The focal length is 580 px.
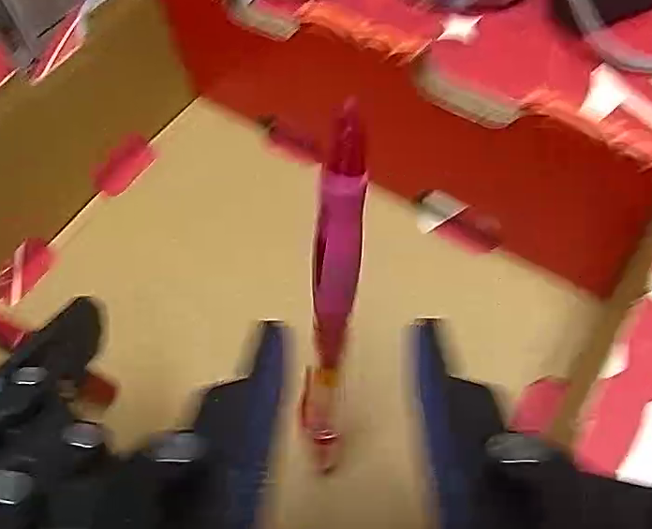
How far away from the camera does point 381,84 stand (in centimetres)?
20.4

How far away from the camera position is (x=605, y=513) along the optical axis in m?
0.07

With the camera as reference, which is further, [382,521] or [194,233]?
[194,233]

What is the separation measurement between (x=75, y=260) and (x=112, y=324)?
0.148ft

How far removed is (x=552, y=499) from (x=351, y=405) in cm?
14.9

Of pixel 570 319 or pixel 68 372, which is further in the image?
pixel 570 319

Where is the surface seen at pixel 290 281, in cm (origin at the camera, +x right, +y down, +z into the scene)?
(-1.5, 0.7, 24.6)

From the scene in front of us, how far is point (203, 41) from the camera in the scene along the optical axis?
0.26m

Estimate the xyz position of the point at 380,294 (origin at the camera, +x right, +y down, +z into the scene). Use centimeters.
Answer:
(2.2, 1.2, 23.7)

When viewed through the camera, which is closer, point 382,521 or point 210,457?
point 210,457

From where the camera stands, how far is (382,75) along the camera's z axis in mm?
200

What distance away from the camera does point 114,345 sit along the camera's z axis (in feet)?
0.80

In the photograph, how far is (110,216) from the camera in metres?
0.28

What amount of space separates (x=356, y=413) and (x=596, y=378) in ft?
0.33

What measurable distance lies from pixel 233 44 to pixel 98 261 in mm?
122

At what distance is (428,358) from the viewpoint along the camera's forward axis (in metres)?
0.11

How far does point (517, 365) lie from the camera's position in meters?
0.21

